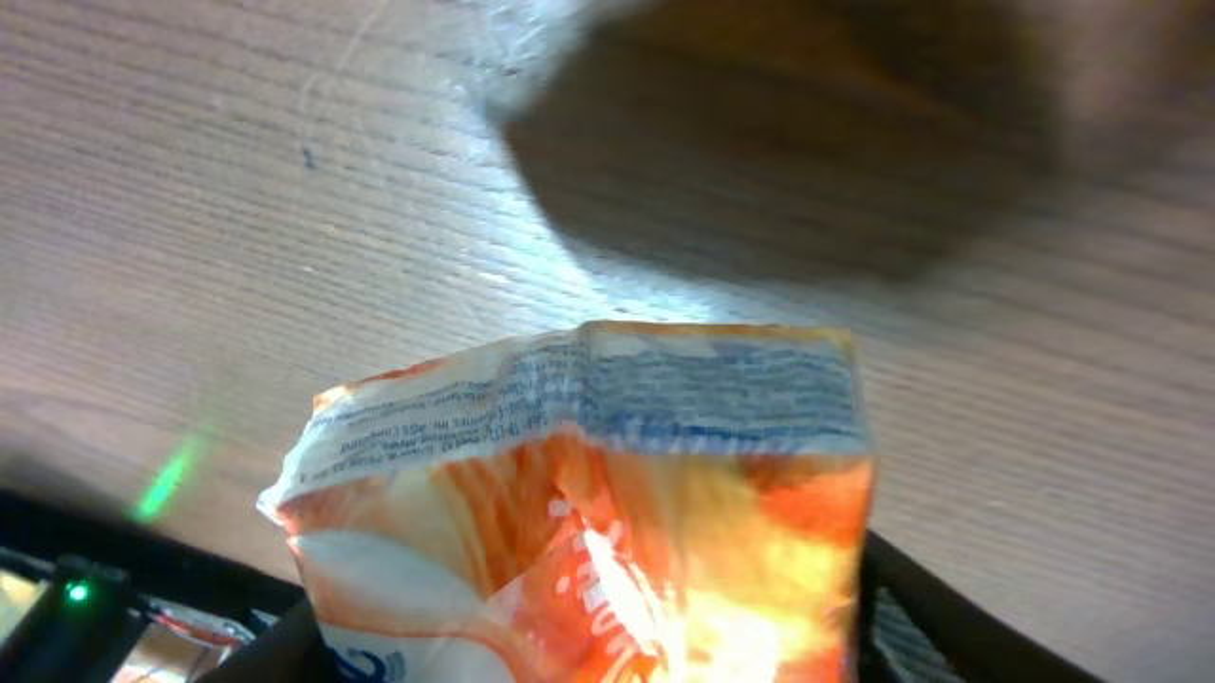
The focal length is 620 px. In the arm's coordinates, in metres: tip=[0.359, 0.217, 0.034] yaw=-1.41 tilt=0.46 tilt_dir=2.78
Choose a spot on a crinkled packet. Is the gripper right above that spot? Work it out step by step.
Crinkled packet: pixel (566, 501)
Going straight down, the gripper lands at: (656, 356)
Error right in the picture ≈ -0.002 m
Error up in the picture ≈ 0.031 m, after correcting for the viewing angle (in raw pixels, the point is below the landing spot)
Picture right, in the arm's axes = (cos(yaw), sin(yaw)) = (cos(-1.41), sin(-1.41)) = (0.160, -0.987)
Picture up, in the arm's axes = (-sin(yaw), cos(yaw)) = (0.987, 0.160)
Move = error right × picture right + error up × picture up = -0.002 × (0.160, -0.987) + 0.031 × (0.987, 0.160) = (0.030, 0.007) m
New position = tip + move = (0.359, 0.217) + (0.030, 0.007) = (0.389, 0.224) m
Length of the move = √(0.030² + 0.007²) = 0.031 m
Lined up (within 0.02 m)? 0.031 ≥ 0.02, so no
